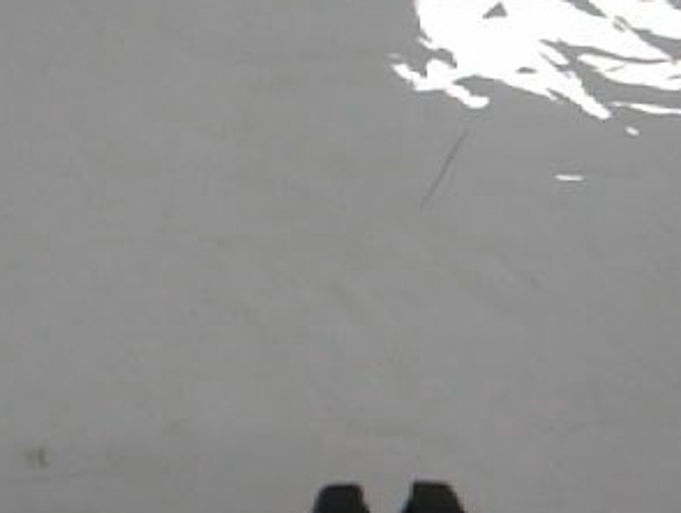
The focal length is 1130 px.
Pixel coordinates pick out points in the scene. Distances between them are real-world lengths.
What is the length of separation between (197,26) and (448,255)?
6.6cm

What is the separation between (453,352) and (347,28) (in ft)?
0.215

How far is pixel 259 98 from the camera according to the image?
21.2cm

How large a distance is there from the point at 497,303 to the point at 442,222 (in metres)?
0.018

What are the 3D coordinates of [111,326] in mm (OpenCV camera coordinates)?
(-40, 12, 200)

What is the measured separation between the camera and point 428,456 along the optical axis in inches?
7.44

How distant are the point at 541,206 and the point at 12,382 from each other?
97 mm

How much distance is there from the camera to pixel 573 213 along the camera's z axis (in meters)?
0.201

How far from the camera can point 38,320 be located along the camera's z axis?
20.2 centimetres

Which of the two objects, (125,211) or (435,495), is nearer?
(435,495)

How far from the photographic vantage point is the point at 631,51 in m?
0.211

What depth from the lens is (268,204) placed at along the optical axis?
20.6 cm

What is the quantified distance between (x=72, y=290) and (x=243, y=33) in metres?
0.058

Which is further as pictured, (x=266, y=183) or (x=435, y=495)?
(x=266, y=183)

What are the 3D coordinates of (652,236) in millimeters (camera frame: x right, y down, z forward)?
(55, -3, 199)

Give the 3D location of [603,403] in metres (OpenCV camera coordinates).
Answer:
(0.044, 0.025, 0.189)

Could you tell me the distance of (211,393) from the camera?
0.642 feet

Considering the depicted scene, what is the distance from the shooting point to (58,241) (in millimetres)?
206

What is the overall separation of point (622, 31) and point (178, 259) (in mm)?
93

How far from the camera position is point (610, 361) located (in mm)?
192

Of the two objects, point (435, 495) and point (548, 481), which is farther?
point (548, 481)
